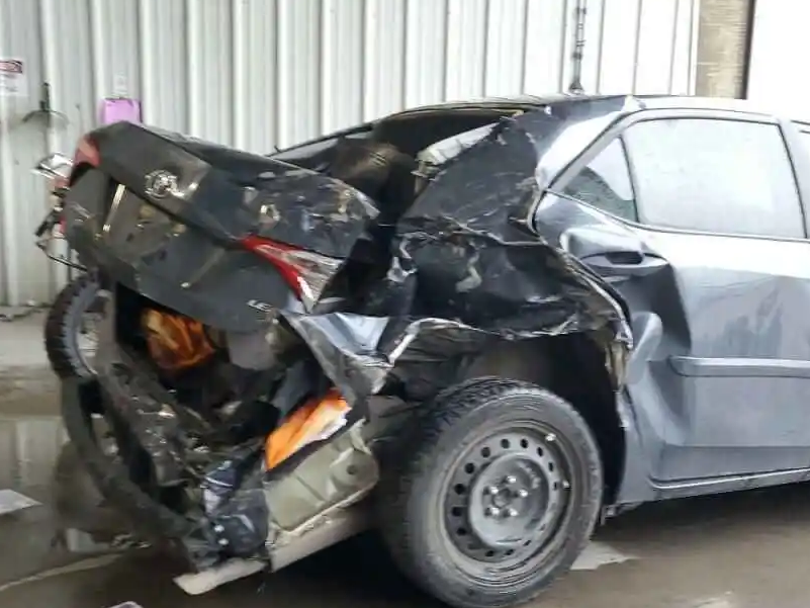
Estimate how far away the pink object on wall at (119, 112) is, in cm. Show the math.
Edge pixels: (98, 111), (140, 108)
Real span ≈ 31.4 cm
Span in the image = √((140 - 98)² + (111 - 108)²) = 42 px
Focal length ≈ 1030 px
Depth = focal length · real span / span in the image = 1030 · 31.4 / 42 = 770.0 cm
